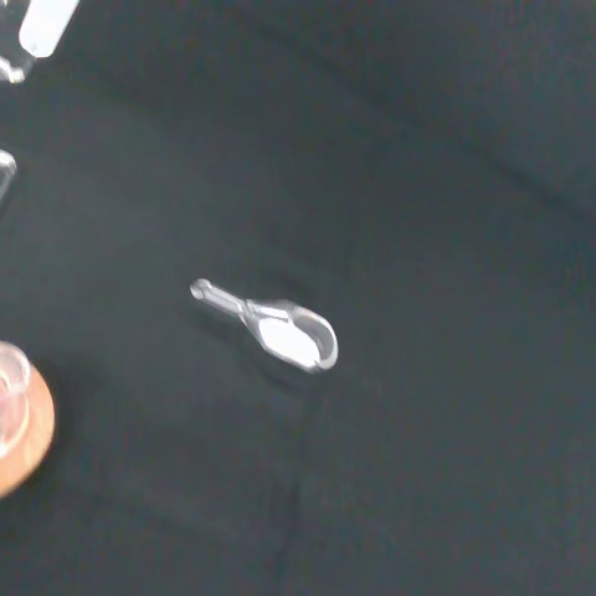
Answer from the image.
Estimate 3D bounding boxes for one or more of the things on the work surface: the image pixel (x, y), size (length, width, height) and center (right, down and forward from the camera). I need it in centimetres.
clear glass scoop: [288, 332]; [10.6, 3.1, 1.9]; [-2.0, 1.7, 50.2] cm

